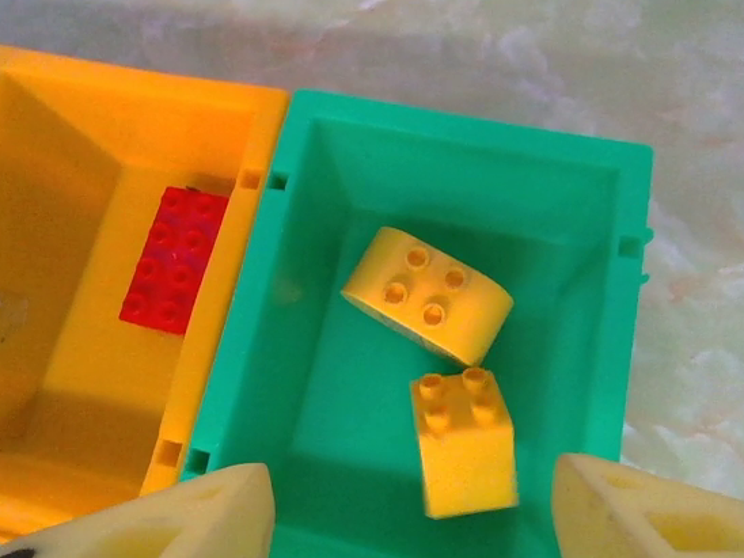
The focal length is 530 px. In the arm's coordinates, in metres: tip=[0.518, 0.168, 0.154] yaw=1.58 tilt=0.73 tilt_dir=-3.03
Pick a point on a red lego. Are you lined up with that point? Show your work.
Red lego: at (171, 257)
Spot straight below the gripper: (436, 458)
Offset right in the image ~ -0.111 m
Offset up in the image ~ 0.084 m
Image right, in the arm's axes = (cos(yaw), sin(yaw)) = (cos(1.58), sin(1.58)) = (-0.009, 1.000)
Image up, in the arm's axes = (-sin(yaw), cos(yaw)) = (-1.000, -0.009)
Move = offset right * image right + offset up * image up = -0.111 * (-0.009, 1.000) + 0.084 * (-1.000, -0.009) = (-0.083, -0.112) m
Target = tip + move = (0.518, 0.168) + (-0.083, -0.112) = (0.435, 0.056) m
Length of the move = sqrt((-0.083)**2 + (-0.112)**2) = 0.139 m
Lined up (within 0.02 m)? 0.139 >= 0.02, so no
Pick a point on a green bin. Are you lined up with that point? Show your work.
Green bin: at (588, 359)
Spot straight below the gripper: (436, 458)
Offset right in the image ~ 0.048 m
Offset up in the image ~ 0.030 m
Image right, in the arm's axes = (cos(yaw), sin(yaw)) = (cos(1.58), sin(1.58)) = (-0.009, 1.000)
Image up, in the arm's axes = (-sin(yaw), cos(yaw)) = (-1.000, -0.009)
Move = offset right * image right + offset up * image up = 0.048 * (-0.009, 1.000) + 0.030 * (-1.000, -0.009) = (-0.030, 0.048) m
Target = tip + move = (0.518, 0.168) + (-0.030, 0.048) = (0.488, 0.216) m
Length of the move = sqrt((-0.030)**2 + 0.048**2) = 0.057 m
Lined up (within 0.02 m)? 0.057 >= 0.02, so no
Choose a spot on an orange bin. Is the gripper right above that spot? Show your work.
Orange bin: at (45, 359)
Spot straight below the gripper: (436, 458)
Offset right in the image ~ -0.177 m
Offset up in the image ~ 0.044 m
Image right, in the arm's axes = (cos(yaw), sin(yaw)) = (cos(1.58), sin(1.58)) = (-0.009, 1.000)
Image up, in the arm's axes = (-sin(yaw), cos(yaw)) = (-1.000, -0.009)
Move = offset right * image right + offset up * image up = -0.177 * (-0.009, 1.000) + 0.044 * (-1.000, -0.009) = (-0.042, -0.177) m
Target = tip + move = (0.518, 0.168) + (-0.042, -0.177) = (0.476, -0.009) m
Length of the move = sqrt((-0.042)**2 + (-0.177)**2) = 0.182 m
Lined up (within 0.02 m)? 0.182 >= 0.02, so no
